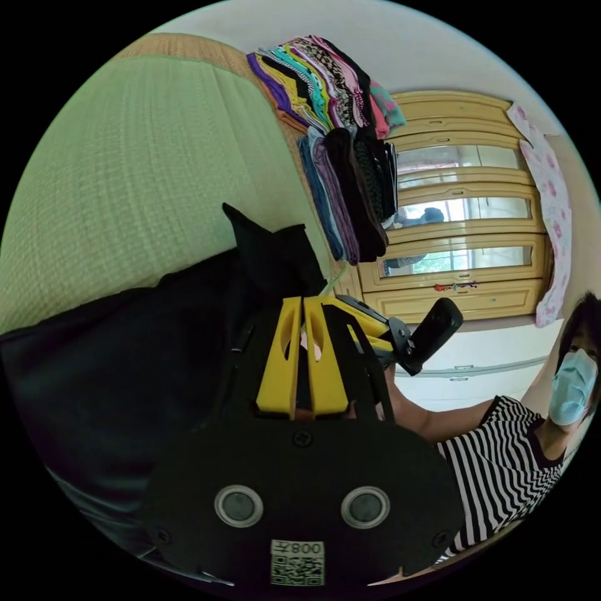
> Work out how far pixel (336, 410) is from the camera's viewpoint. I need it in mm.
62mm
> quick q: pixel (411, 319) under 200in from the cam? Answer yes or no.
yes
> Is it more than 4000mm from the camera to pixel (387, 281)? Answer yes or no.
no
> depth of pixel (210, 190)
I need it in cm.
23.8cm
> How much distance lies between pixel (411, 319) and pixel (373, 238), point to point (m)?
1.536m
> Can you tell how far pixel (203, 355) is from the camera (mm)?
213mm
